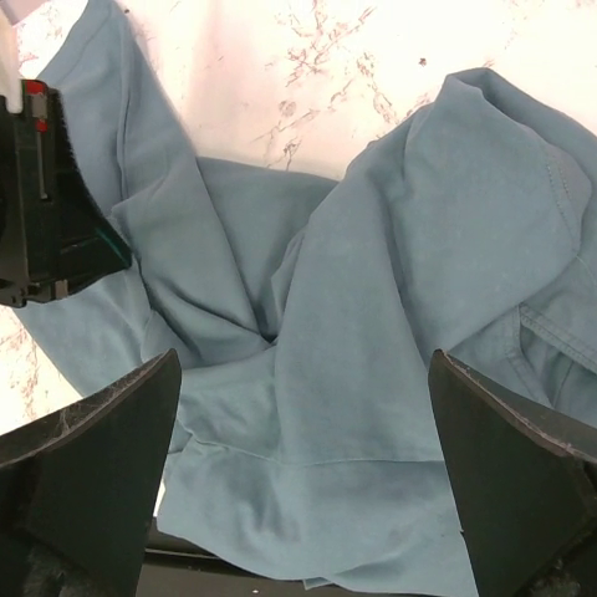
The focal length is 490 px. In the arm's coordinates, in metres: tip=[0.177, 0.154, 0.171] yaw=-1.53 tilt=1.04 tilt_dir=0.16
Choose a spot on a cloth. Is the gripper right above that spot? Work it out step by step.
Cloth: pixel (486, 235)
Spot straight below the gripper: (348, 373)
Gap right in the image: about 0.075 m
Gap up in the image: about 0.069 m
Image right, in the arm's axes = (cos(yaw), sin(yaw)) = (cos(-1.53), sin(-1.53)) = (0.041, -0.999)
Image up, in the arm's axes = (-sin(yaw), cos(yaw)) = (0.999, 0.041)
Move = gap right * image right + gap up * image up = 0.075 * (0.041, -0.999) + 0.069 * (0.999, 0.041) = (0.072, -0.072) m
Goal = tip + move = (0.177, 0.154) + (0.072, -0.072) = (0.249, 0.082) m
Length of the move = sqrt(0.072^2 + (-0.072)^2) = 0.102 m
Lined up (within 0.02 m)? 0.102 >= 0.02, so no
